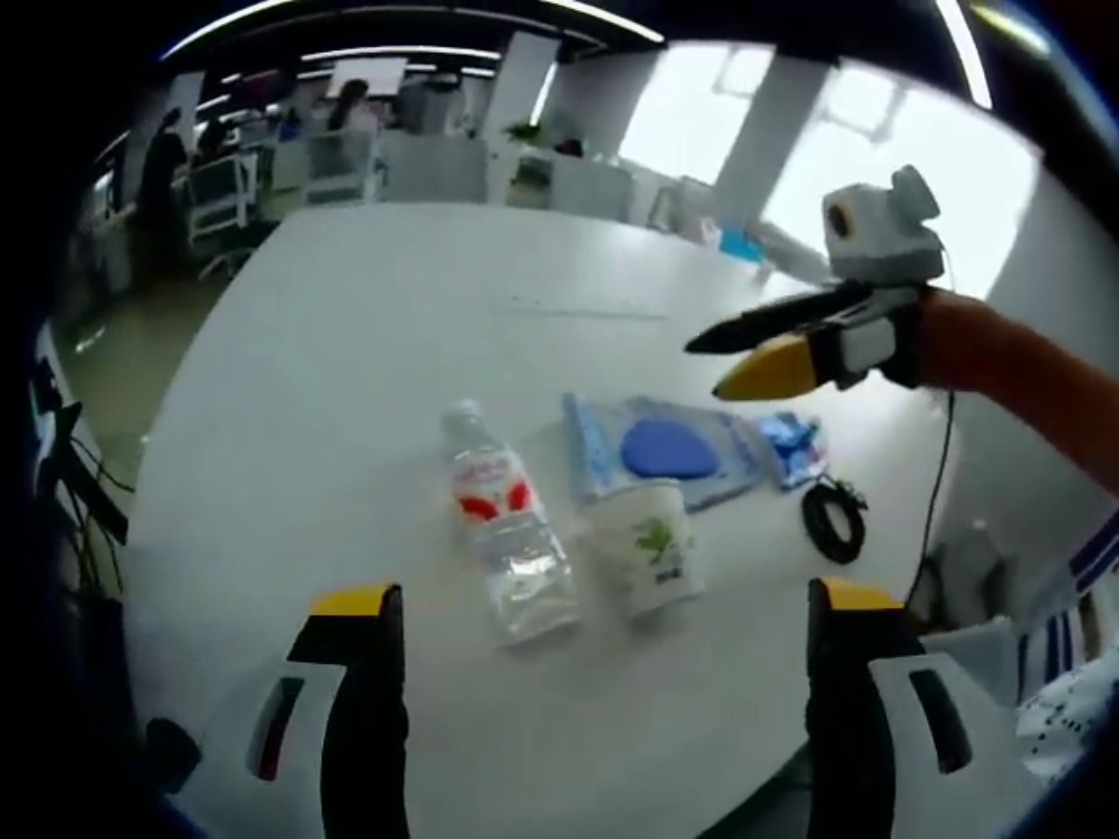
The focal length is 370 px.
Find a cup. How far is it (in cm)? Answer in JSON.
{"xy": [639, 537], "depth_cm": 22.4}
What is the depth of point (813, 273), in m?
2.08
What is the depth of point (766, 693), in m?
0.21
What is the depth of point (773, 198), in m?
2.20
